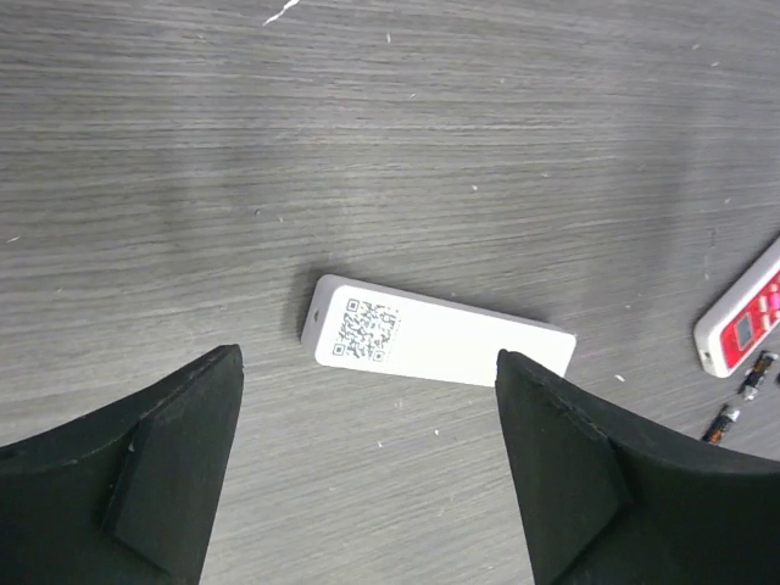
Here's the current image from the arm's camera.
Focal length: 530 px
**Still short of the remote located at 773,285 after the jaws advance 10 cm straight ahead?
a) No b) Yes**
b

**Side offset from my fingertips to the remote located at 773,285?
a) right by 28.5 cm b) left by 28.5 cm**
a

